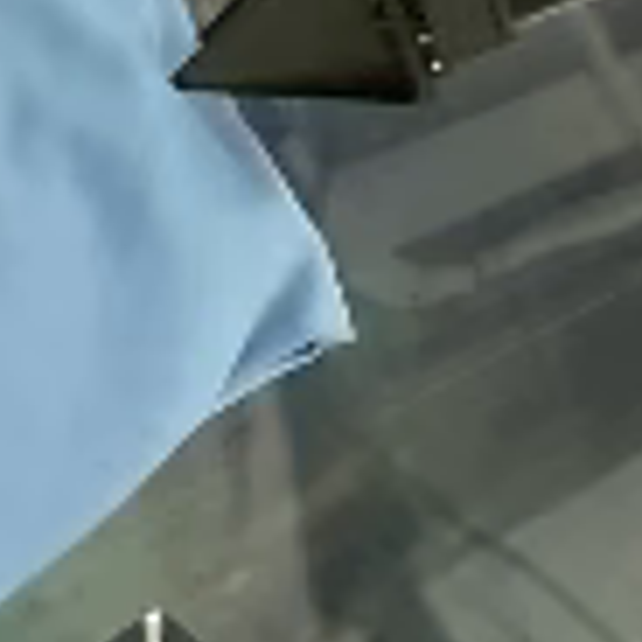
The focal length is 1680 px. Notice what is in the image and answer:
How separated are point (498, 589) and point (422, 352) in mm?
97

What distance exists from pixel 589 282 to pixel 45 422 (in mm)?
273

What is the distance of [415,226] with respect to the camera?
0.647m

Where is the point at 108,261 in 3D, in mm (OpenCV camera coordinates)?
(-68, -19, 534)

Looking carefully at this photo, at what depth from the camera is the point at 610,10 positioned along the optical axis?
2.399ft

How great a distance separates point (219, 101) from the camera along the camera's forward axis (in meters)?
0.568

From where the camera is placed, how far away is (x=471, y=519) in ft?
2.122

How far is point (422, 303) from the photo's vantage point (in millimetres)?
644

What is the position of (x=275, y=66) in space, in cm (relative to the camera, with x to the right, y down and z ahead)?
(-1.5, -8.2, 54.7)

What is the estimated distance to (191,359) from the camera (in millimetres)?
550

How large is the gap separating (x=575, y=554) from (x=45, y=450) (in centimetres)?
25.4

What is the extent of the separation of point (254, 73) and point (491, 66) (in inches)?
6.40

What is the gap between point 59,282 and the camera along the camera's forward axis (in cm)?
52.3

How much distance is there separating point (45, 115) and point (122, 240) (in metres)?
0.047

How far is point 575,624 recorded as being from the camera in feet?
2.216

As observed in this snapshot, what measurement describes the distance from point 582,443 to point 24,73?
11.33 inches

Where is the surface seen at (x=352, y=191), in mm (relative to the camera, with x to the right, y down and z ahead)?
(11, -48, 629)

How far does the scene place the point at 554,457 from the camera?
67.8 cm
